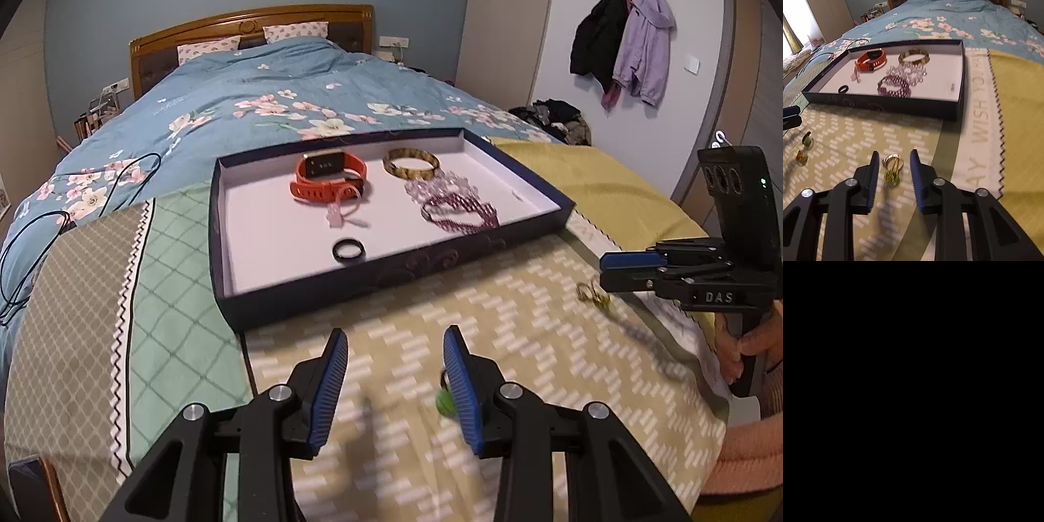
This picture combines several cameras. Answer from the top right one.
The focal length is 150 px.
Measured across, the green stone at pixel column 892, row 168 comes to 2 cm.
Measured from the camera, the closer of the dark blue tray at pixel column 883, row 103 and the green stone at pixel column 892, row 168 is the green stone.
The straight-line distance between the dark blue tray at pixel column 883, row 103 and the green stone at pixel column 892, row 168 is 8 cm.
